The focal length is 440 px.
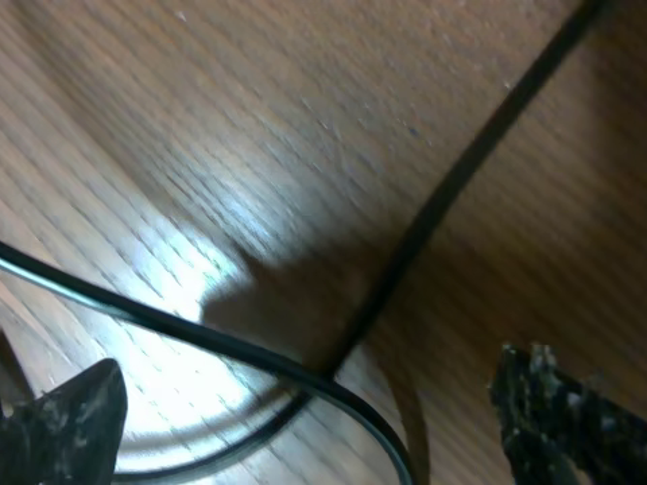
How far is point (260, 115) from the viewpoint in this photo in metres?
0.108

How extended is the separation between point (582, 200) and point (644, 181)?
0.013m

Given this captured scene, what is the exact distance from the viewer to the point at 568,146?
99 mm

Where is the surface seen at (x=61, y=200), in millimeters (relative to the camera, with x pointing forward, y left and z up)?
(119, 74, 12)

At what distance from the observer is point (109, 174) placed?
0.379ft

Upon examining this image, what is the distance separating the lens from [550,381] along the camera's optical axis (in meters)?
0.076

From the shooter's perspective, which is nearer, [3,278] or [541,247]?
[541,247]

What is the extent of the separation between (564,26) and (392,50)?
3.6 cm

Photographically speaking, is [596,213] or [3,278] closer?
[596,213]

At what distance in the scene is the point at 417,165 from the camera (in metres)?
0.104

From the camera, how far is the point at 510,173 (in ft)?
0.334

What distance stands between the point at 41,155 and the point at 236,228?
2.39 inches

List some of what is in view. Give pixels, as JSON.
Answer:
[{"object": "black cables", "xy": [456, 177]}]

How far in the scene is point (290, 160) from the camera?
4.26 inches

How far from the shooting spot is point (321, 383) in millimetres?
109

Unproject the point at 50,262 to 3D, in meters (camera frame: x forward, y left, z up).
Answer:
(0.122, 0.079, -0.006)

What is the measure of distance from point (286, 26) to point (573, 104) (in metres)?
0.067
